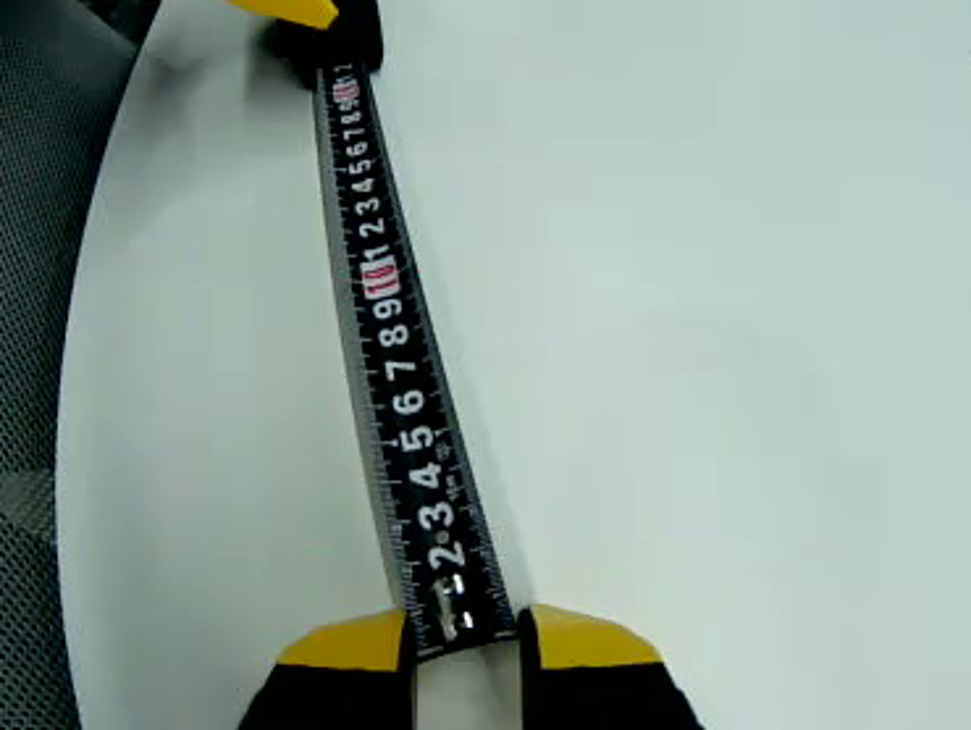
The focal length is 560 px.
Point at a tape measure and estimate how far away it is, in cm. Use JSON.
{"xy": [444, 568], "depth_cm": 11.5}
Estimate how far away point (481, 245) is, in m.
0.177
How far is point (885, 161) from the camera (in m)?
0.188
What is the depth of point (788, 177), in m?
0.184
